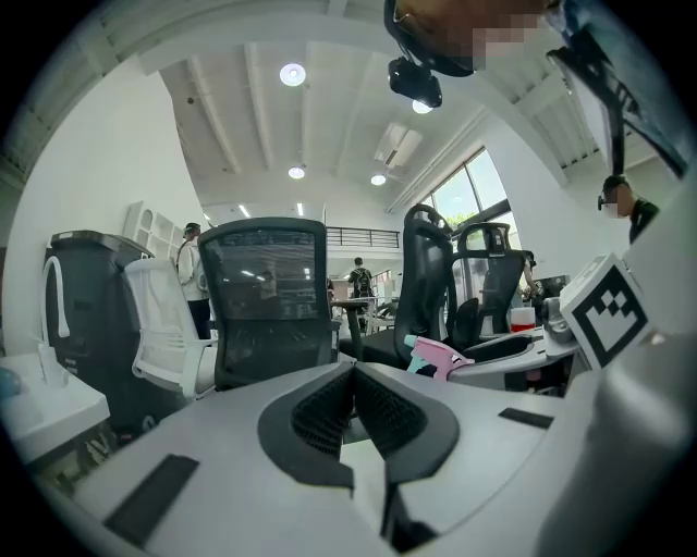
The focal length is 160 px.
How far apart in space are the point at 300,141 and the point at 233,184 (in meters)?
2.824

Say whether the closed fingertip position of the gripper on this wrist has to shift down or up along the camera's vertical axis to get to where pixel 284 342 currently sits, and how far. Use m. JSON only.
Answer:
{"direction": "down", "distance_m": 0.171}

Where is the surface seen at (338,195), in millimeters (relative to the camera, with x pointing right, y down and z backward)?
(-401, -3031, -5480)

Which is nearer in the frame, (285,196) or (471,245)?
(471,245)

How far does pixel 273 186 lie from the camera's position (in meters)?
5.047

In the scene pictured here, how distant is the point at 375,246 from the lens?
5.622 metres

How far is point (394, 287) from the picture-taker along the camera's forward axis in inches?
215.10

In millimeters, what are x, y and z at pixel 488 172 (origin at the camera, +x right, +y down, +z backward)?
(3304, -2570, -2801)

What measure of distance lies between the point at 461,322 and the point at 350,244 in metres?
4.913

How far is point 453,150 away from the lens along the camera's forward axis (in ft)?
10.281

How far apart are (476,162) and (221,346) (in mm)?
5547

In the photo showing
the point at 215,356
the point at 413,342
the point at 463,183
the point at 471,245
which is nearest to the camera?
the point at 413,342

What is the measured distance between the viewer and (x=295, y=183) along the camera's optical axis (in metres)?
5.155

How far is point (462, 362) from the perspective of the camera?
0.157 m

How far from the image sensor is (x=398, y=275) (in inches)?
221.50

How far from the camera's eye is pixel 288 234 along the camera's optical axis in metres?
0.466

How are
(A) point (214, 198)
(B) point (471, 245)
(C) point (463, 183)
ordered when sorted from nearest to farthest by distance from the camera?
(B) point (471, 245) → (C) point (463, 183) → (A) point (214, 198)

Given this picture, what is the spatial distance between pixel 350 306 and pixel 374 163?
222.75 inches

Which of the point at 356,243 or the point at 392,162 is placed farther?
the point at 356,243

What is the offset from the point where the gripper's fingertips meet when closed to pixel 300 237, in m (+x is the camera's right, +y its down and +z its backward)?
(-0.155, -0.180, -0.362)

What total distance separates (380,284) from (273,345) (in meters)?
5.440

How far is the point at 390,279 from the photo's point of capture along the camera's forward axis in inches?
224.61

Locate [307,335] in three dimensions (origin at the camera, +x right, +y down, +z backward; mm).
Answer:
(-148, 197, -558)

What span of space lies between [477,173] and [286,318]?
16.854 feet

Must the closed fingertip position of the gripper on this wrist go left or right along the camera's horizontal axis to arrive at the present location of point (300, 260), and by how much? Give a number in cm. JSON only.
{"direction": "left", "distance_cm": 16.1}

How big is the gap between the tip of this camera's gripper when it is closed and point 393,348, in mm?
632

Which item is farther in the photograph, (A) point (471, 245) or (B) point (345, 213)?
(B) point (345, 213)
